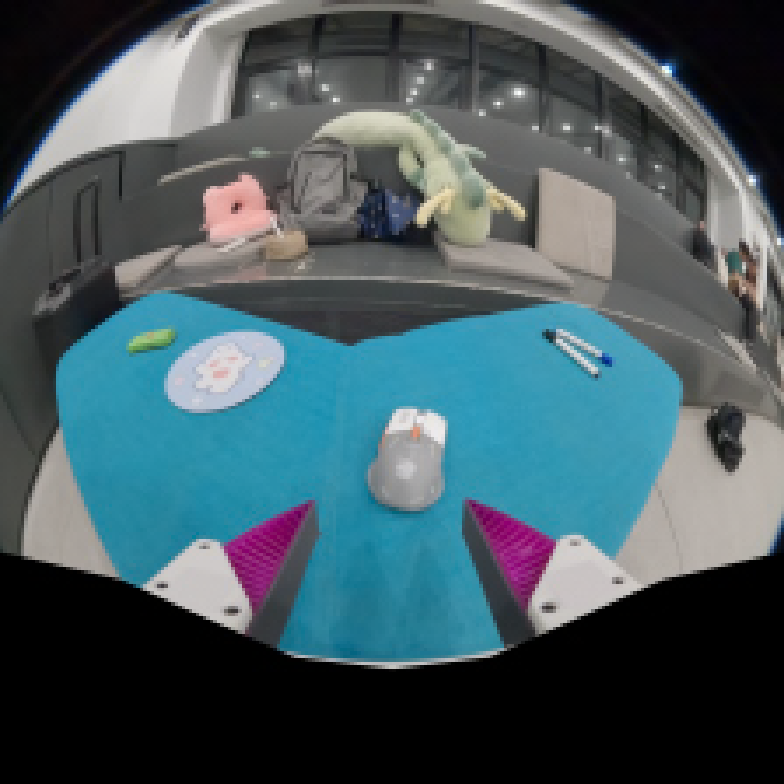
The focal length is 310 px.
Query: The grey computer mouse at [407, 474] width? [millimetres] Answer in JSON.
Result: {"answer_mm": 55}
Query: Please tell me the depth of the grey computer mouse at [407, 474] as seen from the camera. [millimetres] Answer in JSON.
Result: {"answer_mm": 262}
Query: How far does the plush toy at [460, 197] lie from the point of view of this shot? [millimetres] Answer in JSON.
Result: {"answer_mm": 830}
